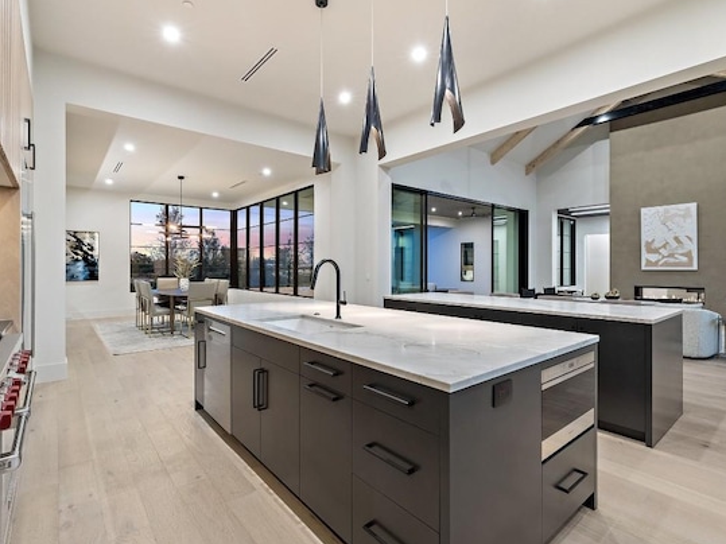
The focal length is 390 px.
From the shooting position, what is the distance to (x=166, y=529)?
1768 mm

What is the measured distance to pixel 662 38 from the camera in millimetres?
3282

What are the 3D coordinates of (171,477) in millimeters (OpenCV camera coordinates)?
(-1102, 1181, 2209)

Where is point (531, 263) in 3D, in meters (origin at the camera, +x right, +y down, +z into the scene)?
(4.16, -0.22, 9.81)

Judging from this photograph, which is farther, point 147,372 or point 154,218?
point 154,218

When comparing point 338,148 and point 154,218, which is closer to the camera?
point 338,148

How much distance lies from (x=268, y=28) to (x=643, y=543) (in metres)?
4.38

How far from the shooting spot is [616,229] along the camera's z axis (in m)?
8.61

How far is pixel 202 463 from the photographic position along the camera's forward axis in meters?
2.36

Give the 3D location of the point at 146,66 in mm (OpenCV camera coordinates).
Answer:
(-2313, -2185, 4118)

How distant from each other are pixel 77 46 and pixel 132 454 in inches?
150

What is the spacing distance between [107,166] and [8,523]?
6.63 metres

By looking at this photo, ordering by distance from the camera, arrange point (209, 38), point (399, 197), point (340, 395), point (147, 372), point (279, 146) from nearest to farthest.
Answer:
1. point (340, 395)
2. point (209, 38)
3. point (147, 372)
4. point (279, 146)
5. point (399, 197)

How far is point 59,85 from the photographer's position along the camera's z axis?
388 centimetres

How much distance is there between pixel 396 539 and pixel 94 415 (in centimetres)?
289

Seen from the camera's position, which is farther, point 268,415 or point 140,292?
point 140,292

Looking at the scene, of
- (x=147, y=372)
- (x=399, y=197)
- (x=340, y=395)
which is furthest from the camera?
(x=399, y=197)

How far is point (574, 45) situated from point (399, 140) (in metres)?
2.43

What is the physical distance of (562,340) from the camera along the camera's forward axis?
184 cm

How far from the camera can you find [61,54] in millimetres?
3868

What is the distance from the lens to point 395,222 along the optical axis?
6.80m

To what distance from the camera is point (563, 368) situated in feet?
5.51

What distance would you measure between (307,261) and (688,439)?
20.2ft
